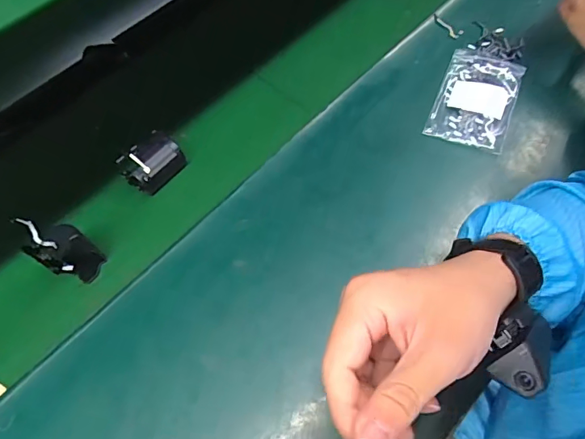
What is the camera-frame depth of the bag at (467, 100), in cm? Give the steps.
Edges: (487, 54), (458, 144)
True size across the line of sight ~ 12.6 cm
Apparent size = sqrt((487 - 458)**2 + (144 - 54)**2) = 95 px
Focal length ~ 430 px
Depth = focal length * true size / apparent size = 430 * 12.6 / 95 = 57.0 cm
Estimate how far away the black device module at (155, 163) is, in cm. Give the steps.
Edges: (127, 182), (176, 143)
True size across the line of sight ~ 7.9 cm
Apparent size = sqrt((176 - 127)**2 + (182 - 143)**2) = 63 px
Depth = focal length * true size / apparent size = 430 * 7.9 / 63 = 53.9 cm
